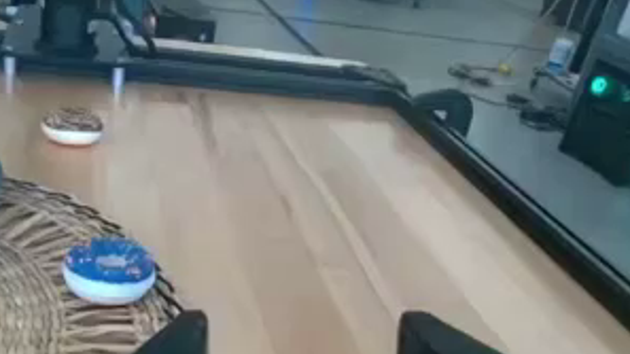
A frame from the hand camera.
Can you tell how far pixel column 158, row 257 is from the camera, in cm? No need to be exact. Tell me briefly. Somewhere near 41 centimetres.
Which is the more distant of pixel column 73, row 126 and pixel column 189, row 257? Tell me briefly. Pixel column 73, row 126 is farther.
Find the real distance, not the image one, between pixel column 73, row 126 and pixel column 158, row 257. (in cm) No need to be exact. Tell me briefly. approx 21 centimetres
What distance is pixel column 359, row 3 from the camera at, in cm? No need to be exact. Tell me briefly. I'd estimate 427 centimetres.
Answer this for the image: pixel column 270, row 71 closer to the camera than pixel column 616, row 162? yep
